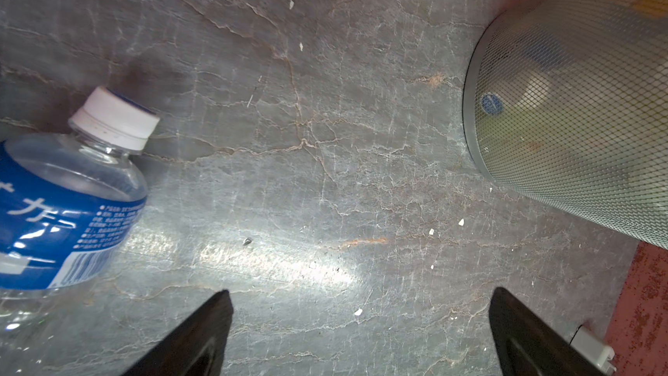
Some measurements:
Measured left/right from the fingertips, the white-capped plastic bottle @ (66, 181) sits 0.134 m to the left.
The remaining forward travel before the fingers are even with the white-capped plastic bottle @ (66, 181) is 0.038 m.
